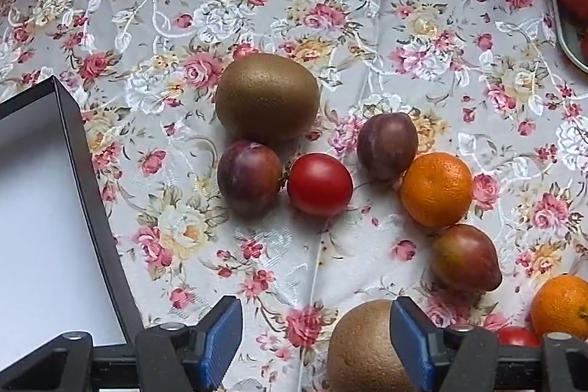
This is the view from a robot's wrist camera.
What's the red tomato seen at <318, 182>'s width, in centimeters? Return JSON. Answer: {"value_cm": 3.3}
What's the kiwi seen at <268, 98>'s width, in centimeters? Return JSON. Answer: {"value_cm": 5.4}
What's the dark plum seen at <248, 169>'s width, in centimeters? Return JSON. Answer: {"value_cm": 3.4}
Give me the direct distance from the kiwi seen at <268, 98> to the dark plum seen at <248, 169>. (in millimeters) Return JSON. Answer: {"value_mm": 37}
